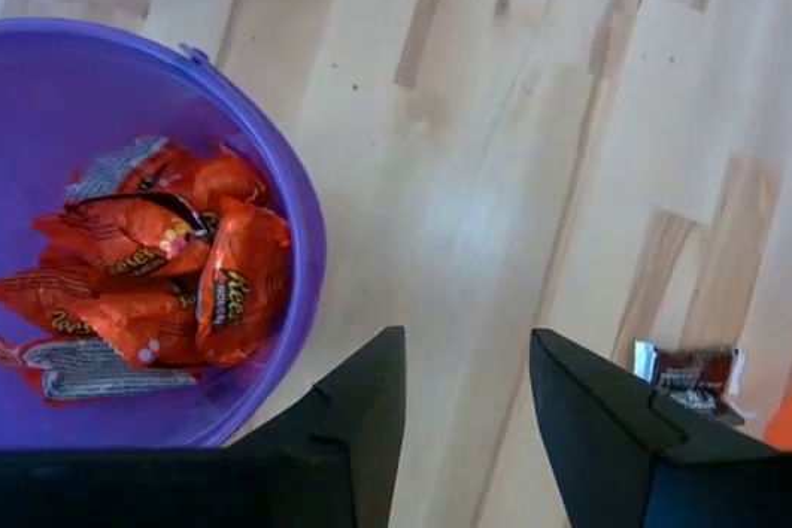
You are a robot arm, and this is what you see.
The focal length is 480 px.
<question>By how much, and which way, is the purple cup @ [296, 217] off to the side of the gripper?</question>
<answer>Left: 5.2 centimetres</answer>
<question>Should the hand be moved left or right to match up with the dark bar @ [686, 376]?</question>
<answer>Right</answer>
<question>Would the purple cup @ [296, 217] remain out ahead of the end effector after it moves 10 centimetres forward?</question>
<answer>Nope</answer>
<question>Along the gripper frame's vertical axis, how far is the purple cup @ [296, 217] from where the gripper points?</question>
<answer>Up: 1.7 centimetres</answer>
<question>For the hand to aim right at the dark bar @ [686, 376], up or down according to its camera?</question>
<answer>Down</answer>
